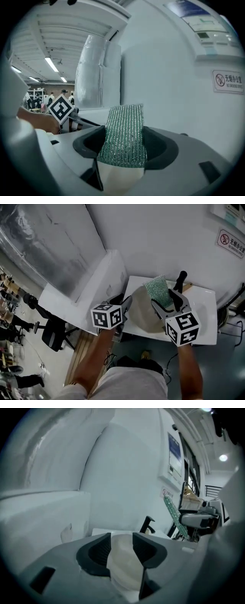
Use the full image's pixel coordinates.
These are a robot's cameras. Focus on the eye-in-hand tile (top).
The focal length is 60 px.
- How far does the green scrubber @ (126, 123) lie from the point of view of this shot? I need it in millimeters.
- That's 96 millimeters.
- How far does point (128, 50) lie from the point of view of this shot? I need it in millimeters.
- That's 528 millimeters.
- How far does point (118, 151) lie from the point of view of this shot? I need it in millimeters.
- That's 66 millimeters.
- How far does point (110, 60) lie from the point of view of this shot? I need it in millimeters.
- That's 447 millimeters.
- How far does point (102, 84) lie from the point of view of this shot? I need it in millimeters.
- That's 408 millimeters.
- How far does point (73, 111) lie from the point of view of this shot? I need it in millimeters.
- That's 170 millimeters.
